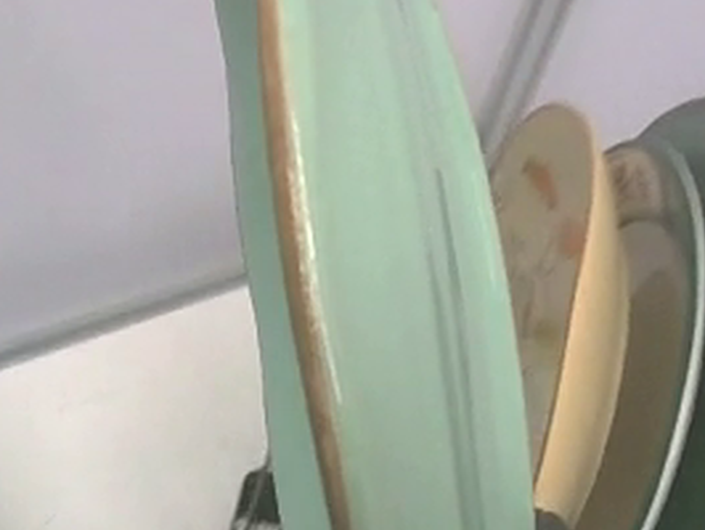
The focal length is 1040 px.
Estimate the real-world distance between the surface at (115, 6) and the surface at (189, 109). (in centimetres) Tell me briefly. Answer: roughly 10.6 cm
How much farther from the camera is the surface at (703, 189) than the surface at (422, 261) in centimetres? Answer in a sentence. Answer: The surface at (703, 189) is 22.9 cm farther back.
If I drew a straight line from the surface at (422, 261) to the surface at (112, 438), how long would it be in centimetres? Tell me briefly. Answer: 60.0 cm or so.
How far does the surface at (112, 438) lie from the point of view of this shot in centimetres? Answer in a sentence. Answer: The camera is 67.4 cm from the surface at (112, 438).
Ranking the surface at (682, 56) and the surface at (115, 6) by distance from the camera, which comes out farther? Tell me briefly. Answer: the surface at (682, 56)
